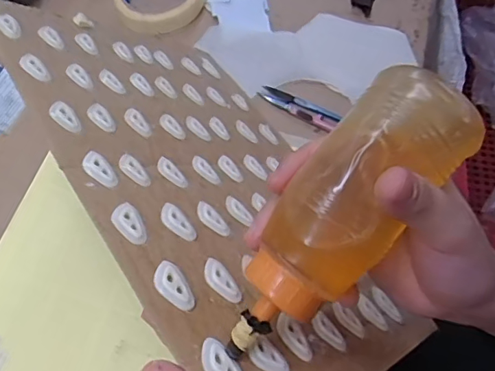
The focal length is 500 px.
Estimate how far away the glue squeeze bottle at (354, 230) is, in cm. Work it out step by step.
Edges: (458, 91), (228, 352)
Real size ≈ 14.0 cm
Size in the image = √((458 - 228)² + (352 - 91)²) = 348 px
Depth = focal length × real size / size in the image = 500 × 14.0 / 348 = 20.1 cm
